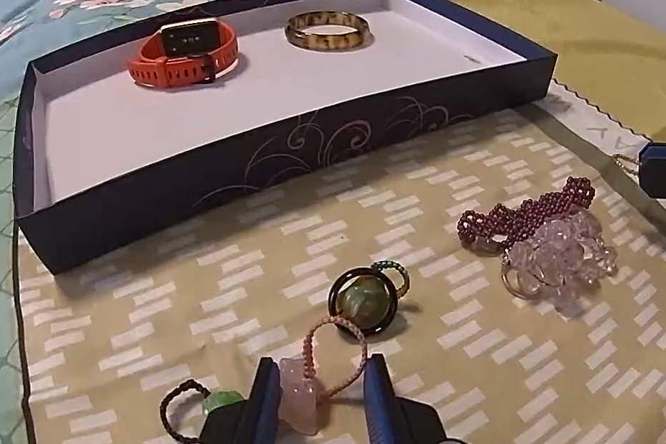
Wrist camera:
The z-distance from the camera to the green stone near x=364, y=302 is 136 millimetres.
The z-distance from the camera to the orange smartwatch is 234 millimetres.
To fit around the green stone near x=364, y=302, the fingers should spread 16 millimetres.
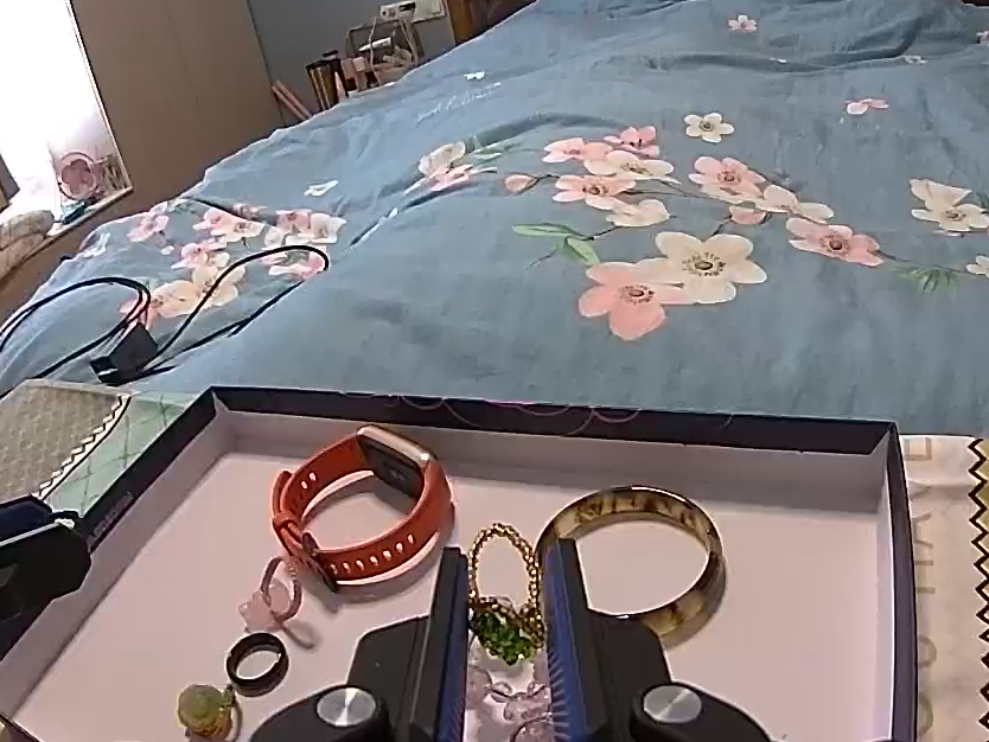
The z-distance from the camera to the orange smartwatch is 281 millimetres.
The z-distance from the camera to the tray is 194 millimetres.
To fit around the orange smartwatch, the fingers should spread 64 millimetres.
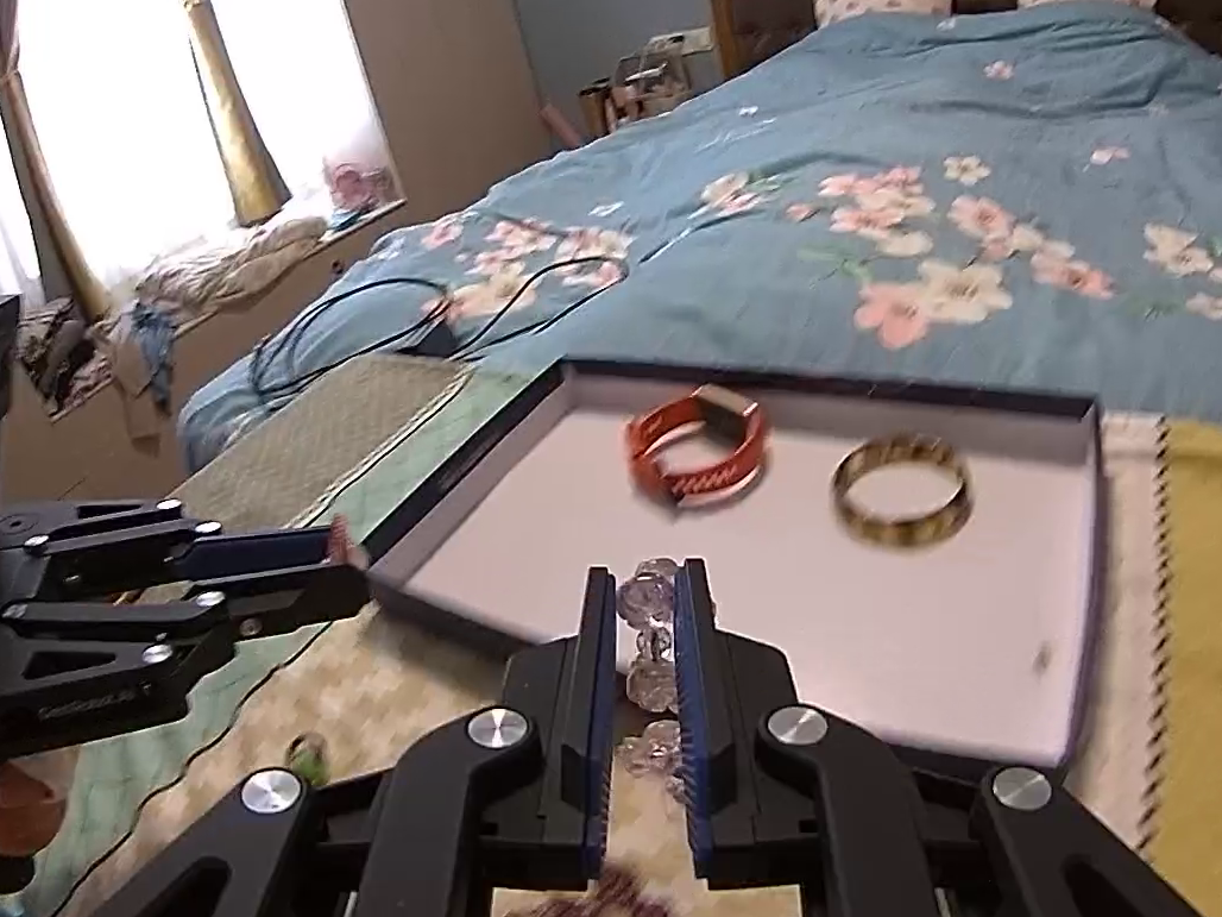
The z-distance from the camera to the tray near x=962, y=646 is 234 millimetres.
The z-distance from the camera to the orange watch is 355 millimetres.
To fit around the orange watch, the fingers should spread 69 millimetres.
